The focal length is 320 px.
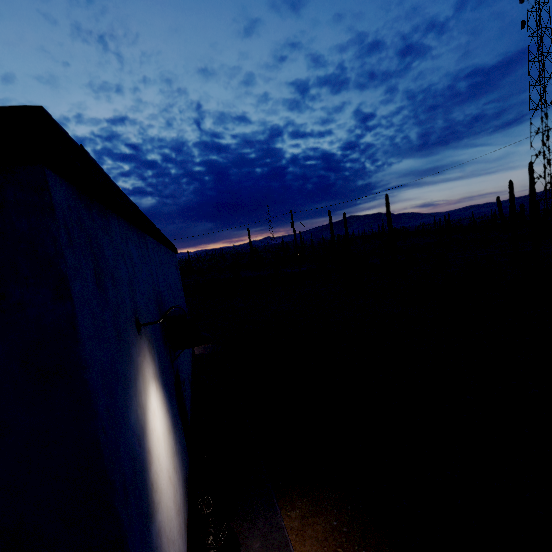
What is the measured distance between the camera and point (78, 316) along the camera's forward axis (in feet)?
6.04

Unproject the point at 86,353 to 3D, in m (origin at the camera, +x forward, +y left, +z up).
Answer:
(1.85, 1.10, -0.45)

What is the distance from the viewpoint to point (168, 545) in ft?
9.49

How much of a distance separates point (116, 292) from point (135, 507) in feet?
5.39

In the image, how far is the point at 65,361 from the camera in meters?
1.81

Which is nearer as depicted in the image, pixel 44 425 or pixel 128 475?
pixel 44 425

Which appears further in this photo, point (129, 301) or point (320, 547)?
point (320, 547)

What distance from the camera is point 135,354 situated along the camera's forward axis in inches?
120

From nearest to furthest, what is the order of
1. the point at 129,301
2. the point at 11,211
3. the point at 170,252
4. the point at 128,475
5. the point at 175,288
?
the point at 11,211 < the point at 128,475 < the point at 129,301 < the point at 175,288 < the point at 170,252

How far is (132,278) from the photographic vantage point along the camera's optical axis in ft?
11.8

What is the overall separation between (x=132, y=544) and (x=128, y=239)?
2934 millimetres

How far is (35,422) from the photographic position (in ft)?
5.82

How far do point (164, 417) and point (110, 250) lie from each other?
2.27m

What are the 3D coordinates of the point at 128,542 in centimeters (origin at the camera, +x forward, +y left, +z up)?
(191, 91, -164)

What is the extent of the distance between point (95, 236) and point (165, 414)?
2.60m

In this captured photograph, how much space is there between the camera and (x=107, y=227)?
292 centimetres

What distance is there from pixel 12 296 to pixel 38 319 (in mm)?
173

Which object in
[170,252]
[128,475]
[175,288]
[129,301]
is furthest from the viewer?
[170,252]

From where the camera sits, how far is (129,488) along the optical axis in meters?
2.13

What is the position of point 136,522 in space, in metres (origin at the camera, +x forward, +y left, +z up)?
(2.13, 0.95, -1.69)

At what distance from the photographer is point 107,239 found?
2838 millimetres

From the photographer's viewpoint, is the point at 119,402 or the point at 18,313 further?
the point at 119,402

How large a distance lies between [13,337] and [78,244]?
65 centimetres
